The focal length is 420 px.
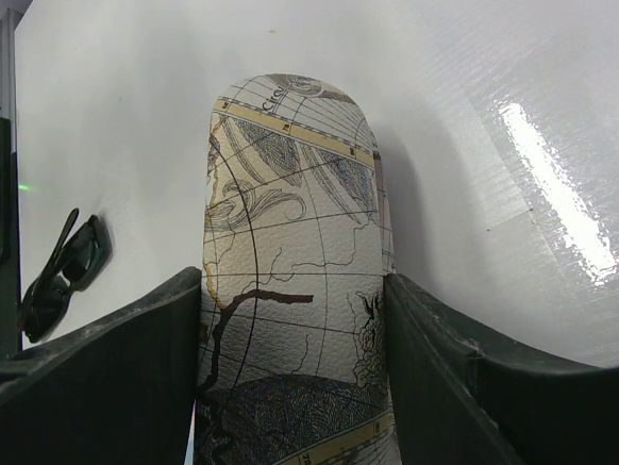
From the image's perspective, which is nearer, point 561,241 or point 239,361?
point 239,361

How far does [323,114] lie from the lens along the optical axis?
0.466ft

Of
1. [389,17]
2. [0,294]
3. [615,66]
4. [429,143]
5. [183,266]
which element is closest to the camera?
[615,66]

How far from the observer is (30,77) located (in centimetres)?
50.7

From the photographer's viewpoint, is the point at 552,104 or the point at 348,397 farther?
the point at 552,104

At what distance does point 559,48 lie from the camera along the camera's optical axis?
0.513 feet

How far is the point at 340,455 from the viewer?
115mm

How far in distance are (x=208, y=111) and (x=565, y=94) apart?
20.8 cm

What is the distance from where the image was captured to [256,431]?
0.111m

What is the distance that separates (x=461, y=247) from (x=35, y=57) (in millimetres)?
570

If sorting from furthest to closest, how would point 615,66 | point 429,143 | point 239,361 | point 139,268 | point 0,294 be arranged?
point 0,294 > point 139,268 > point 429,143 > point 615,66 > point 239,361

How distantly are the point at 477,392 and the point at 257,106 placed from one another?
0.105 meters

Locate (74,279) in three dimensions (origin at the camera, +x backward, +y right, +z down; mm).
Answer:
(-345, -197, 39)

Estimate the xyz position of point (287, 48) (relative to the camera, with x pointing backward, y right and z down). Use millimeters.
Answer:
(-242, -13, -108)

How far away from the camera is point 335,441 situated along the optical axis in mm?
115

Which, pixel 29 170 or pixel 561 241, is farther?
pixel 29 170

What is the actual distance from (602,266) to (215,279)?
0.416 ft

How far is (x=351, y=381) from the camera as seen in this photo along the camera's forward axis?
0.118 meters

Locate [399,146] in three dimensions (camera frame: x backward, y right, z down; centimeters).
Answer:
(-19.1, 4.1, -3.9)

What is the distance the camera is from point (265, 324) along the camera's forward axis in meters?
0.116

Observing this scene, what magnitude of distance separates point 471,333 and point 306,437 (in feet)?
0.181

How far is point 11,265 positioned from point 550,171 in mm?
520

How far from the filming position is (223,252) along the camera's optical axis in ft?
0.396
